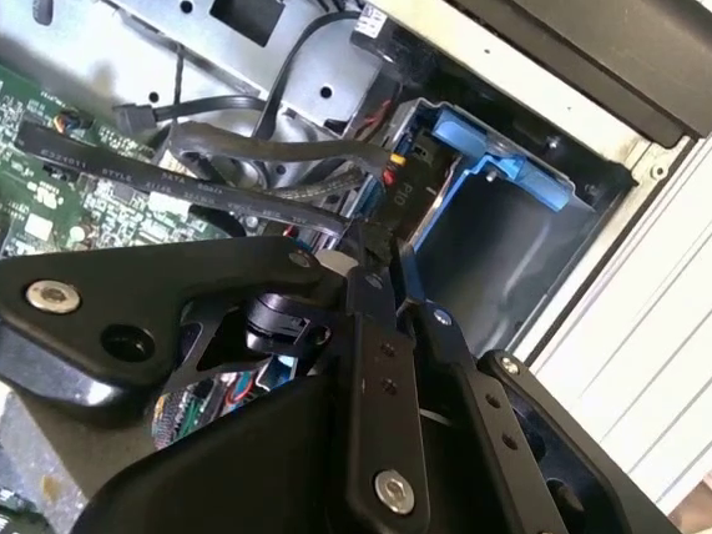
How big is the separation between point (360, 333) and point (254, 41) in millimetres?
149

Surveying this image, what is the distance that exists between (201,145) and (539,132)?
104mm

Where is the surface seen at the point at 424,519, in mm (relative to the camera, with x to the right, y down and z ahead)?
(9, 32, 62)

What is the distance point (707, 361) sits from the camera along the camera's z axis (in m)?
0.35

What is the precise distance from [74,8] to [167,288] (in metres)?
0.27

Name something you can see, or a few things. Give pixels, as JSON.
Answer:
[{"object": "flat black disk wire", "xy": [215, 190]}]

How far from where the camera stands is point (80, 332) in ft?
0.22

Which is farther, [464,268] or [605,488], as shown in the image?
[464,268]

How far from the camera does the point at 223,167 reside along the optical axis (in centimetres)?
28.6

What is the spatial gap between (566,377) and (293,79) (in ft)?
0.91

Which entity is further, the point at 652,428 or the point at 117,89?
the point at 652,428

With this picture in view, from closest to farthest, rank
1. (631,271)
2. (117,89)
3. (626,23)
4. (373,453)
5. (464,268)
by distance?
1. (373,453)
2. (626,23)
3. (464,268)
4. (117,89)
5. (631,271)

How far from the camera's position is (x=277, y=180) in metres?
0.29

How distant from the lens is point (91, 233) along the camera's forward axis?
0.29m

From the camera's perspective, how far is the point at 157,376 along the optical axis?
0.07 metres

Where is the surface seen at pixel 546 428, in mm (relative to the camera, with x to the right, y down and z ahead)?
(39, 33, 100)

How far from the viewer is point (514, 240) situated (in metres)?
0.21

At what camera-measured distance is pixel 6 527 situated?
0.34 m
